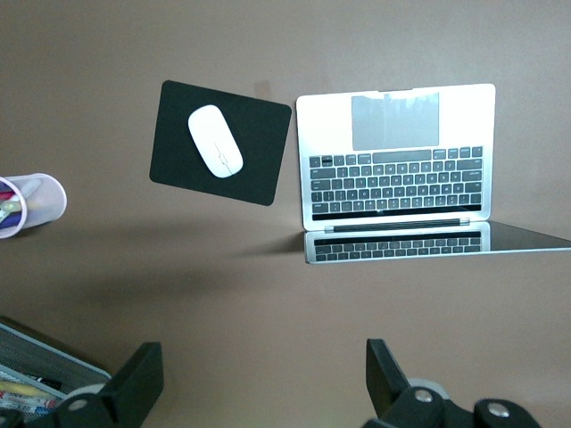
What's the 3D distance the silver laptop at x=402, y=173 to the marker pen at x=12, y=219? Approx. 58.2 centimetres
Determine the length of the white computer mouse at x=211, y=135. Approx. 11.1 centimetres
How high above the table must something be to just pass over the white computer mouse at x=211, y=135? Approx. 2.4 centimetres
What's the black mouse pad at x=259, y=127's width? Approx. 20.6 centimetres
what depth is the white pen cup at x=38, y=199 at Approx. 52.7 centimetres
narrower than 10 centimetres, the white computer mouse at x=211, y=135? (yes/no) Yes
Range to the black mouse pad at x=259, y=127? Approx. 54.3 centimetres
